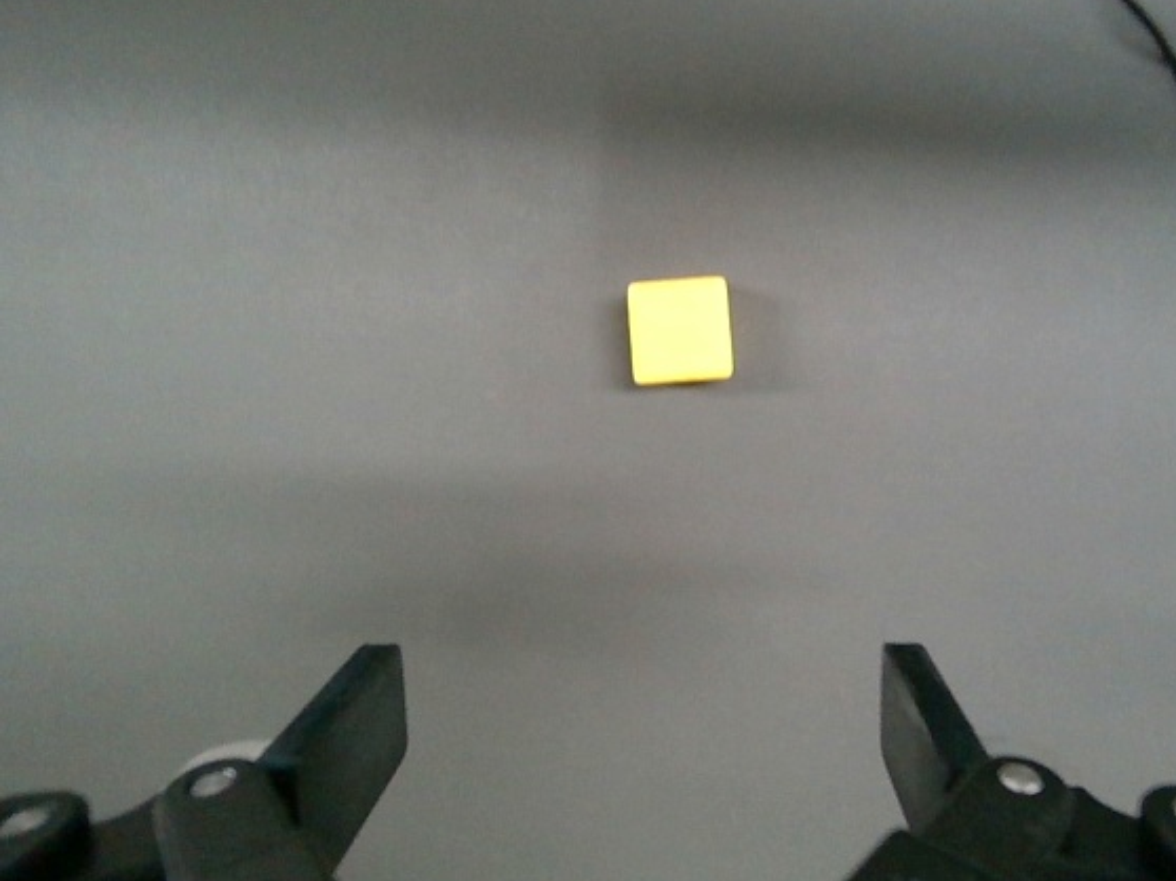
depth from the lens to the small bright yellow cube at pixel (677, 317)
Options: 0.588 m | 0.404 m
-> 0.404 m
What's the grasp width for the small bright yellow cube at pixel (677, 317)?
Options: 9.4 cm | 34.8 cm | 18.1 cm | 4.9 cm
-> 4.9 cm
